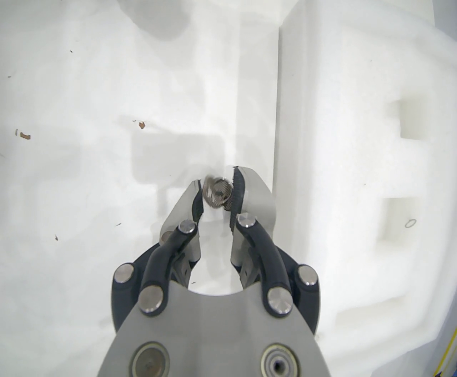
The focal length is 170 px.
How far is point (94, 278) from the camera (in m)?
0.131
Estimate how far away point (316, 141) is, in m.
0.105
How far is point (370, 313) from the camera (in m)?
0.146
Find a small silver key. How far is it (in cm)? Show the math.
Location: (216, 192)
Endpoints: (214, 208), (219, 177)
Span in the image = √((219 - 214)² + (208 - 177)²) = 31 px
Physical span ≈ 2.5 cm
Distance = focal length · physical span / span in the image = 170 · 2.5 / 31 = 13.7 cm
